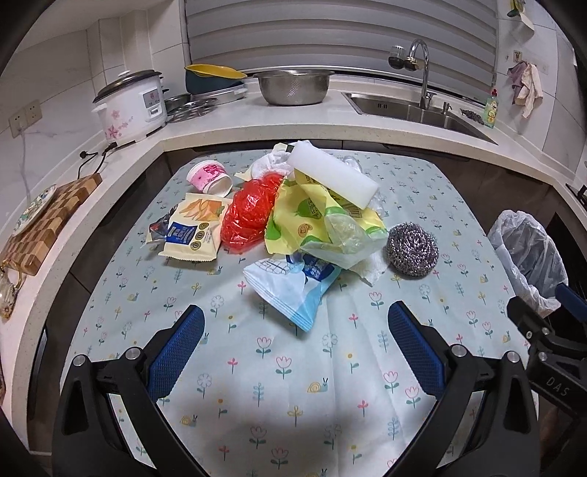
Query: how far away is the spot at pixel <203, 295> from the camera in this shot
Answer in cm.
Result: Approximately 26.1 cm.
Query: What's the camera depth reading for the spot at pixel <423, 328>, in cm?
Result: Approximately 8.0 cm.
Query: how much farther is the spot at pixel <284, 124> compared to the spot at pixel <268, 394>
Answer in cm.
Result: Approximately 31.8 cm.
Query: Checking: how far is the spot at pixel <485, 238> from my camera right now, in cm?
Result: Approximately 29.8 cm.
